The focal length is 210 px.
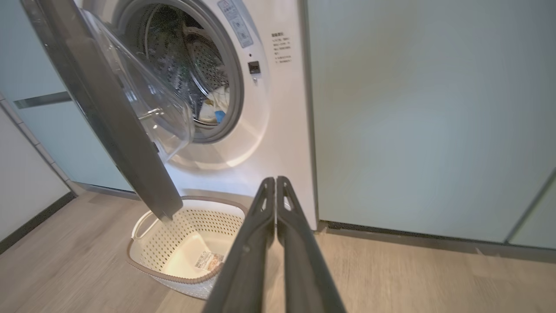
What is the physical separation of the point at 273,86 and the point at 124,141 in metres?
0.256

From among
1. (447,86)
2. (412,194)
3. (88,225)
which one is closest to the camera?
(447,86)

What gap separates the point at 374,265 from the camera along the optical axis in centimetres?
52.8

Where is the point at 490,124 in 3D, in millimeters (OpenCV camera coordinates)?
(339, -48, 322)

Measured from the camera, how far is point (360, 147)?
411 mm

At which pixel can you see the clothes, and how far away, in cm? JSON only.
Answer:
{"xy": [215, 106], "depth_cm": 61.7}

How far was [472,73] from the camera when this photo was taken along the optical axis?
0.956ft

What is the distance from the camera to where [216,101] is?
24.04 inches

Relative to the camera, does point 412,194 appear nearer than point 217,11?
No

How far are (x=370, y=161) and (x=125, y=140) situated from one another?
399 millimetres

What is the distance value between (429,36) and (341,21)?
0.398 ft

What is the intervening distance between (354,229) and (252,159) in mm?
365

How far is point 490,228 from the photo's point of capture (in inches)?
16.89

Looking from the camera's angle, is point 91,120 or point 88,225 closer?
point 91,120

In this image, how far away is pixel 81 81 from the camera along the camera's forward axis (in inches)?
7.23

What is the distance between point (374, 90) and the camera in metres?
0.344

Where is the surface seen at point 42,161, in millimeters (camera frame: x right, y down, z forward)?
(-1094, 32, 948)

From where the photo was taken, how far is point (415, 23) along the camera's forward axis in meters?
0.279
